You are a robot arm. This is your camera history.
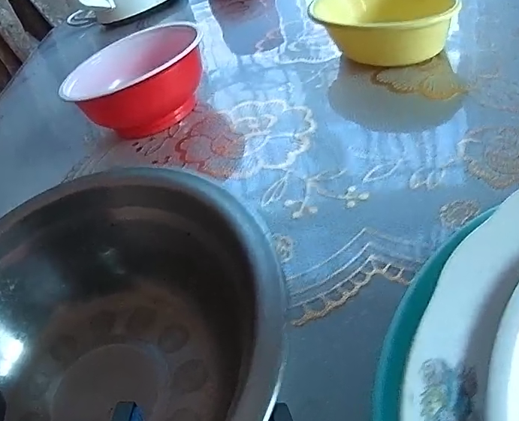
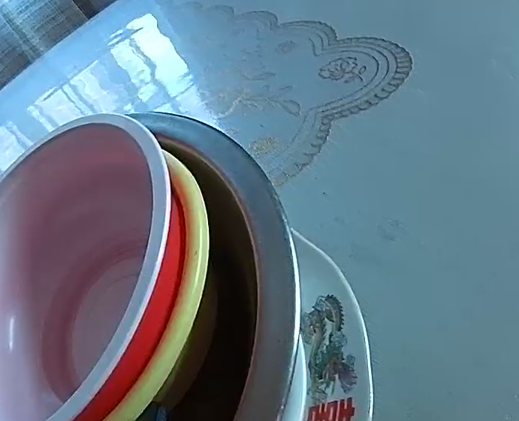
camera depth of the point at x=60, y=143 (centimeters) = 15
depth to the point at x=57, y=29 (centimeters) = 102
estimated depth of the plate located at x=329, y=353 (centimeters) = 16
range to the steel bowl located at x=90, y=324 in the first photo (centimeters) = 19
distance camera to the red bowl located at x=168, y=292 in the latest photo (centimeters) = 10
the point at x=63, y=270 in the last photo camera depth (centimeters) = 17
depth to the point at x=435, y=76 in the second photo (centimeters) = 30
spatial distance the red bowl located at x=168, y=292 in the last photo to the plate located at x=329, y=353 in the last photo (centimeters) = 8
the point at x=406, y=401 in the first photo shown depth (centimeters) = 11
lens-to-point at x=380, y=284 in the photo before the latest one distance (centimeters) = 19
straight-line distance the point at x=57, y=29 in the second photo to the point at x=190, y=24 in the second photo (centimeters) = 66
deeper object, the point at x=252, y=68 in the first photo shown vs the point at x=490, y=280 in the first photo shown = point at x=252, y=68 in the first photo shown
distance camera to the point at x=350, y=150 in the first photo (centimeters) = 26
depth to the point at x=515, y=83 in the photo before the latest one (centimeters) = 27
